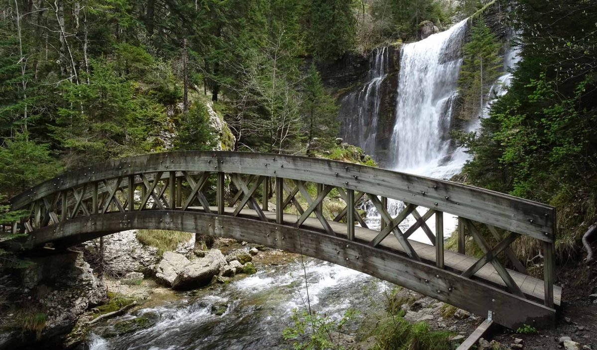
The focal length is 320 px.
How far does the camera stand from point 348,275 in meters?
11.4

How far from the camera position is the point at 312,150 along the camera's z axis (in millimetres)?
23828

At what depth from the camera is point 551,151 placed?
6.18 m

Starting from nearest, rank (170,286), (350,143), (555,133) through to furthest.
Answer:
(555,133), (170,286), (350,143)

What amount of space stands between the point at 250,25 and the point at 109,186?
811 inches

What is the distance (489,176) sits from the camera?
25.1ft

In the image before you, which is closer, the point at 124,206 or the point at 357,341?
the point at 357,341

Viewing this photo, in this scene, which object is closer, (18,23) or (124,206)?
(124,206)

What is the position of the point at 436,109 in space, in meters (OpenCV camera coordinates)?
(11.62, -5.53, 27.03)

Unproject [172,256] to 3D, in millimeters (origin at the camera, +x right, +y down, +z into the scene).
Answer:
(-4550, 2964, 11586)

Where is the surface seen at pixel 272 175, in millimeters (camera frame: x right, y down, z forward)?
(-450, 13, 5621)

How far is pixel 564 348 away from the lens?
332 cm

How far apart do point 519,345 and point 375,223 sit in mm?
13973

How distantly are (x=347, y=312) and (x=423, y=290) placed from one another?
42.8 inches

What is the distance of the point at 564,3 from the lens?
612 centimetres

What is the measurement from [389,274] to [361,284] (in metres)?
6.11

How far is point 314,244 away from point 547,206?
3159 millimetres

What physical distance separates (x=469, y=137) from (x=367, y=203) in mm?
12199

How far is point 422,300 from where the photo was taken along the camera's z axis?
6.97 metres

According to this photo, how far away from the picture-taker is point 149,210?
757cm

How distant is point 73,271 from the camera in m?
8.97

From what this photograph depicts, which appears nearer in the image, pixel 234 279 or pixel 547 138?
pixel 547 138

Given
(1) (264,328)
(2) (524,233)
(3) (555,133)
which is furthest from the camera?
(1) (264,328)
